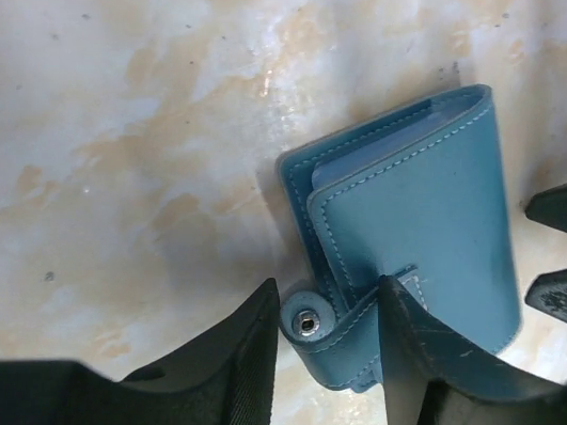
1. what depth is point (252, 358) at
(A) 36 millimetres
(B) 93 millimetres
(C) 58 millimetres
(B)
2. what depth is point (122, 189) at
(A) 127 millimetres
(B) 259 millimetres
(A)
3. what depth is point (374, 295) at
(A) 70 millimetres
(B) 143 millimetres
(B)
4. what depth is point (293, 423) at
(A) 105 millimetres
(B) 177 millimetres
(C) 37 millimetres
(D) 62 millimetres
(B)
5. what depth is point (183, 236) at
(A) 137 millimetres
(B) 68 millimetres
(A)
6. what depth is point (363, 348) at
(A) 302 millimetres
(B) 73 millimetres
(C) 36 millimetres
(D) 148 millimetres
(D)
